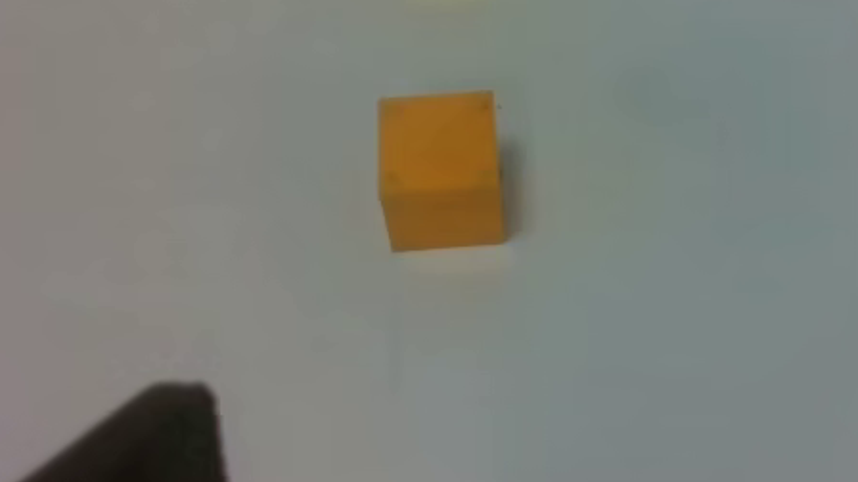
To reach the orange cube at (441, 182), the hand has to go left.
Moving straight along its axis, the tool tip reaches the level of the orange cube at (441, 182) after 0.25 metres.
